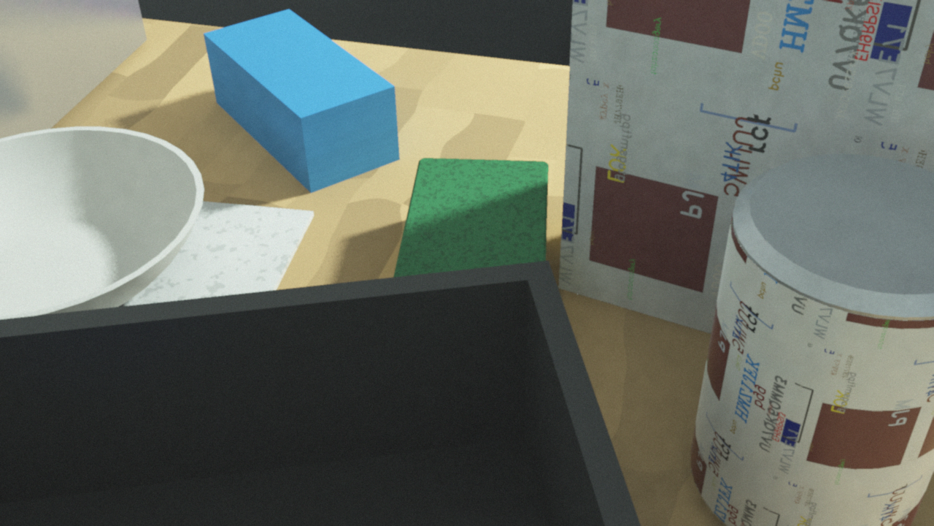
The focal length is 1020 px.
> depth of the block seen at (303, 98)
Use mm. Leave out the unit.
478
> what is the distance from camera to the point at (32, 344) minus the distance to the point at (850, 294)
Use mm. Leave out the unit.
47
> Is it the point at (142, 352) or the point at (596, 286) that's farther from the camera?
point at (596, 286)
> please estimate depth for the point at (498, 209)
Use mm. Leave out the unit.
422
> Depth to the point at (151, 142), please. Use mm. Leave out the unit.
460
